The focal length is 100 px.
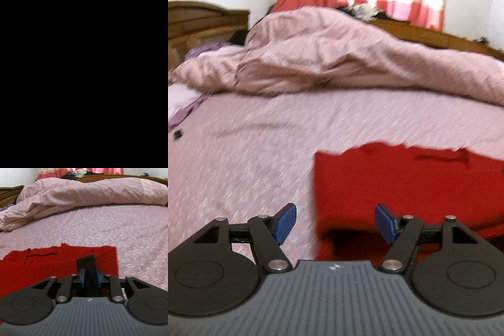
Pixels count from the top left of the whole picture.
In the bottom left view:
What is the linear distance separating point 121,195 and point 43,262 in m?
0.530

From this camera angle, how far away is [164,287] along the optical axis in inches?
4.96

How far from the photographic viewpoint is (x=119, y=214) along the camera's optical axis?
396mm

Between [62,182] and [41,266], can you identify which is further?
[62,182]

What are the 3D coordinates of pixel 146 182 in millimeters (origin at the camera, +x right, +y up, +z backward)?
(472, 535, -471)

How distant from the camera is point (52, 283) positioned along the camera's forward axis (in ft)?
0.263

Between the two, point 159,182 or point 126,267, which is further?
point 159,182

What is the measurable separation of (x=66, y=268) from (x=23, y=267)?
0.131 metres

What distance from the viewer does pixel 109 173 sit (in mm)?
1676

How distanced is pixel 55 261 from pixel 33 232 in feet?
1.001

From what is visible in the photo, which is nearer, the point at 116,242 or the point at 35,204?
the point at 116,242

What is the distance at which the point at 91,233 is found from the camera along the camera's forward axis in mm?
321

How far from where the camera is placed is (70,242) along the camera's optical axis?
0.985 feet

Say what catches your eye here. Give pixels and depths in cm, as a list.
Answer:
- bunched pink duvet (89, 194): 47.5 cm

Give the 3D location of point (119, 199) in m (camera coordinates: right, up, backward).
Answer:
(0.211, 0.309, -0.481)

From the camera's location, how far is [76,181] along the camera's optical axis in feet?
3.099

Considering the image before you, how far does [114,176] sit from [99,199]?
183.8 cm

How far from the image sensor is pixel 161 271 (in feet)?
0.503
